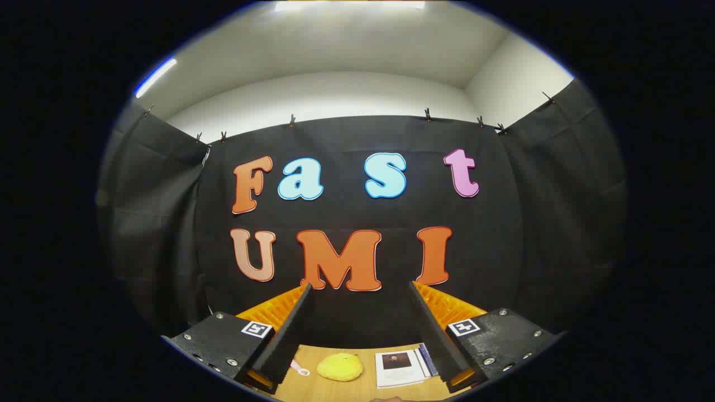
<question>Camera-to-pixel (493,272) range?</question>
<answer>About 70.8 cm</answer>
<question>Tell me the distance from the camera to pixel (482,233).</question>
<answer>About 75.7 cm</answer>
<question>How much farther off is pixel (461,98) than pixel (344,165)?</question>
<answer>About 126.3 cm</answer>
<question>i need the depth for pixel (410,172)</question>
<answer>About 83.3 cm</answer>
<question>Let me know the depth of pixel (243,140).</question>
<answer>About 96.1 cm</answer>
<question>In this picture, how far from the camera is pixel (215,205)?</question>
<answer>About 86.2 cm</answer>
